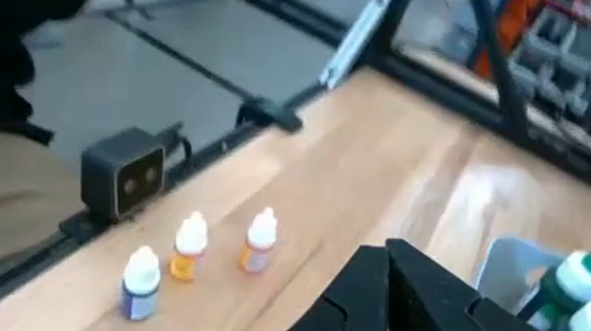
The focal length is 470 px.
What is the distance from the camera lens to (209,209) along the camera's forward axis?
350 mm

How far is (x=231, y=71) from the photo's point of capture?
7.450ft

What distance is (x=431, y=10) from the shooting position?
10.619 feet

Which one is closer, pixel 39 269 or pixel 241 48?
pixel 39 269

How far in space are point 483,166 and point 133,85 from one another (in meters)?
1.693

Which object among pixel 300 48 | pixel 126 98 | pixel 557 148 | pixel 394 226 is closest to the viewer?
pixel 394 226

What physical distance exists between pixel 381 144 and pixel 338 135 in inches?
1.94

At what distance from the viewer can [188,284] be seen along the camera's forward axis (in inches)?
11.59

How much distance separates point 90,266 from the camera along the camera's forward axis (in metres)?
0.286

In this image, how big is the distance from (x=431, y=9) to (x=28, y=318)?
3.402 meters

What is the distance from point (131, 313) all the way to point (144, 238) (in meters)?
0.062

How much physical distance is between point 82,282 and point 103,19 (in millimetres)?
2317

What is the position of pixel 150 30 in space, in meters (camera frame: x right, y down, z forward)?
(-0.697, -0.654, 2.354)

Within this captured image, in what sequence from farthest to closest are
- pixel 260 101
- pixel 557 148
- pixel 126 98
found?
pixel 126 98, pixel 557 148, pixel 260 101

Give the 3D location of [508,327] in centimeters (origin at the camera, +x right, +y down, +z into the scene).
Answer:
(2.9, 2.2, 6.1)

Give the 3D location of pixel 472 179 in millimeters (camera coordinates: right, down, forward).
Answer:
(192, 15, 489)

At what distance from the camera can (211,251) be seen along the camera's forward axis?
32.0 cm

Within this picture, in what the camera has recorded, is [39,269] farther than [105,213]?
No

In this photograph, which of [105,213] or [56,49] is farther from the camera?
[56,49]

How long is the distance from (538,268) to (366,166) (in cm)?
19.8

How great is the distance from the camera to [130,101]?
72.88 inches

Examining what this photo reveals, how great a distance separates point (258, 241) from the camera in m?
0.298

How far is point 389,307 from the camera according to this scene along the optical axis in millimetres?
84
